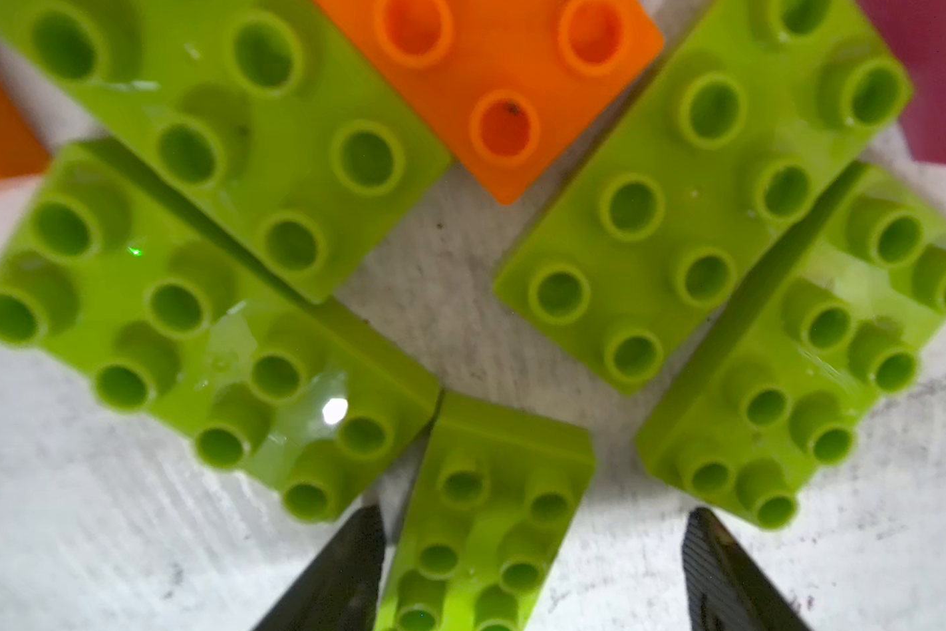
[request] How wide should I open the fingers to get around the lime-green studded plastic brick at pixel (784,83)?
[reply] 3.0 cm
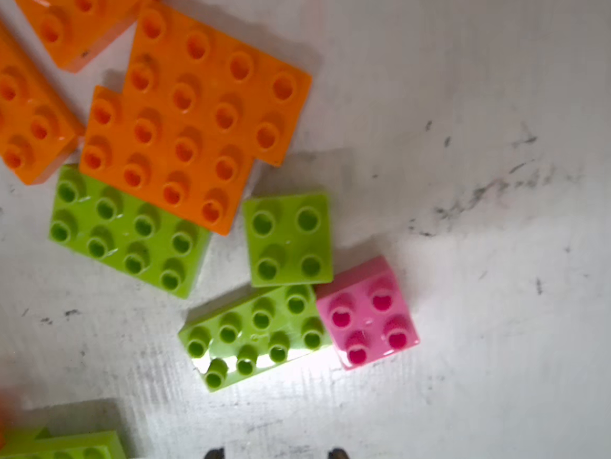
[request] How wide should I open the fingers to get around the small green square brick at pixel (286,222)?
[reply] 3.1 cm
